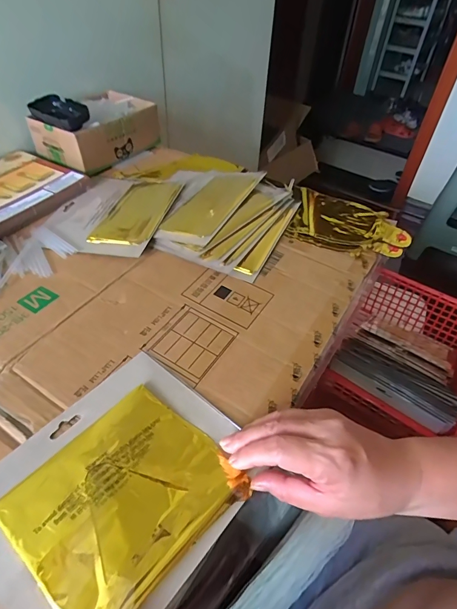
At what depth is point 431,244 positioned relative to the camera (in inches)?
71.69

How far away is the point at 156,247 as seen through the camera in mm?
493

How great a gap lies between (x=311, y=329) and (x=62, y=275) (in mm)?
301

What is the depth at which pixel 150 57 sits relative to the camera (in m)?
0.793

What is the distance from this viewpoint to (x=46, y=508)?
0.269 metres

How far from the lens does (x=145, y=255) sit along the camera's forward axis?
47.6cm

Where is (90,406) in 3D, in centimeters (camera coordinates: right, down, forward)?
(-12.3, 9.1, 33.4)

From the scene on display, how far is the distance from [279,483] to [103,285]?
0.291 metres

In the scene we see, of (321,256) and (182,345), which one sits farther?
(321,256)

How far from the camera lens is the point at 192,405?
0.340m

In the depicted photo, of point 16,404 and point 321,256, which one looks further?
point 321,256

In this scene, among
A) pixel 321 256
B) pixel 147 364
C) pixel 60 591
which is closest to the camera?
pixel 60 591

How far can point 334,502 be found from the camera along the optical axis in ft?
0.862

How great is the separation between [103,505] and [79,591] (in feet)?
0.164

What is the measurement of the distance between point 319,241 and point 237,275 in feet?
0.482

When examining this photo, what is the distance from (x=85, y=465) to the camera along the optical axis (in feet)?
0.949

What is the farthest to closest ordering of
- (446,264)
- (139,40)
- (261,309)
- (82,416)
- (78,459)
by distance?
(446,264), (139,40), (261,309), (82,416), (78,459)

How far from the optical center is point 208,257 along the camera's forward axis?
462 millimetres

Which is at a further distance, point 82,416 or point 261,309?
point 261,309

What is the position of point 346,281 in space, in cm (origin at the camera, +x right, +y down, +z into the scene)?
(15.0, -2.9, 47.5)

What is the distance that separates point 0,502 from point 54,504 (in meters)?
0.041

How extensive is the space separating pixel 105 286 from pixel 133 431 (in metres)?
0.192

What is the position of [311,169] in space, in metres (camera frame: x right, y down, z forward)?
(0.455, -0.745, 2.066)
